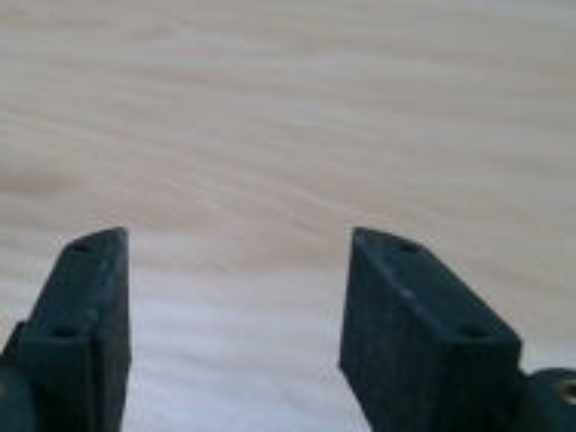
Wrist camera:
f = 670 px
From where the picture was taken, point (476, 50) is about 0.271 metres away.
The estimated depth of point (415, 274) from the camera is 0.091 metres.
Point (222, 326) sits 0.179 metres from the camera.
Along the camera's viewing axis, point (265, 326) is 0.179 metres out.
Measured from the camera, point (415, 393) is 0.082 metres away.
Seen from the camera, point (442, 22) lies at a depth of 0.287 metres.
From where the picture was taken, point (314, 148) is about 0.230 metres away.
